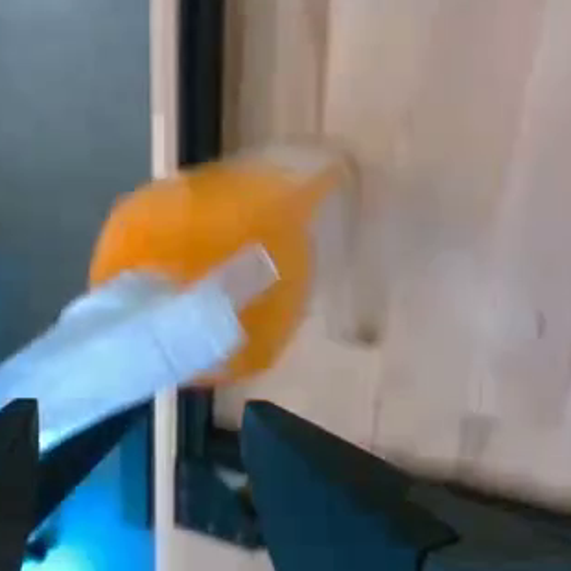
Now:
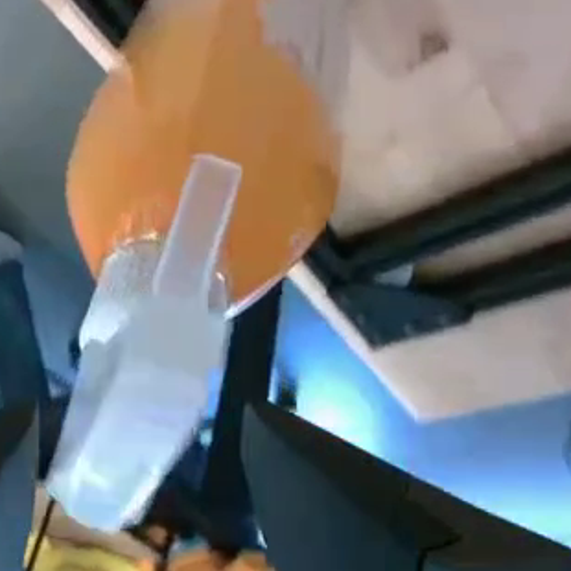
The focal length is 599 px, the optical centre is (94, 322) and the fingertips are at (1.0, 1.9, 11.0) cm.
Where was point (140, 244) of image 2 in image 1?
[146, 278]
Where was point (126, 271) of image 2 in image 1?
[135, 288]
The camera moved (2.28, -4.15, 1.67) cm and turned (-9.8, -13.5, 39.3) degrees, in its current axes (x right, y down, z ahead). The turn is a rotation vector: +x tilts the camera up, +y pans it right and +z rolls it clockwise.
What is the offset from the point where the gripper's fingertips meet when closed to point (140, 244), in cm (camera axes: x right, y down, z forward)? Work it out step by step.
Same point in image 1: (146, 278)
Lens distortion: small
Without the rotation = (146, 278) rotated by (9.8, 13.5, -39.3) degrees = (207, 102)
Disparity in y = 102 - 244 = -142 px
Pixels from centre = 102 - 322 = -220 px
Depth = (focal length × move down - pixels from centre × move ahead) / disparity = (599 × (-4.15) - (-220) × 1.67) / (-142) = (-2485.85 - (-367.4)) / (-142) = -2118.45 / (-142) = 14.9 cm
Right of the camera = (x - centre x) × depth / focal length = (140 - 94) × 14.9 / 599 = 1.1 cm
Down from the camera = (y - centre y) × depth / focal length = (244 - 322) × 14.9 / 599 = -1.9 cm
Offset = (right, down, depth) - fingertips = (1.1, -1.9, 14.9) - (1.0, 1.9, 11.0) = (0.1, -3.8, 3.9) cm
If I closed now, would that point be between the fingertips? no
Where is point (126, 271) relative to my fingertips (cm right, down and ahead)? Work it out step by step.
Same point in image 1: (135, 288)
Lens distortion: small
Without the rotation = (135, 288) rotated by (9.8, 13.5, -39.3) degrees = (205, 119)
Disparity in y = 119 - 271 = -152 px
Pixels from centre = 119 - 322 = -203 px
Depth = (focal length × move down - pixels from centre × move ahead) / disparity = (599 × (-4.15) - (-203) × 1.67) / (-152) = (-2485.85 - (-339.01)) / (-152) = -2146.84 / (-152) = 14.1 cm
Right of the camera = (x - centre x) × depth / focal length = (126 - 94) × 14.1 / 599 = 0.8 cm
Down from the camera = (y - centre y) × depth / focal length = (271 - 322) × 14.1 / 599 = -1.2 cm
Offset = (right, down, depth) - fingertips = (0.8, -1.2, 14.1) - (1.0, 1.9, 11.0) = (-0.2, -3.1, 3.1) cm
If I closed now, would that point be between the fingertips? no
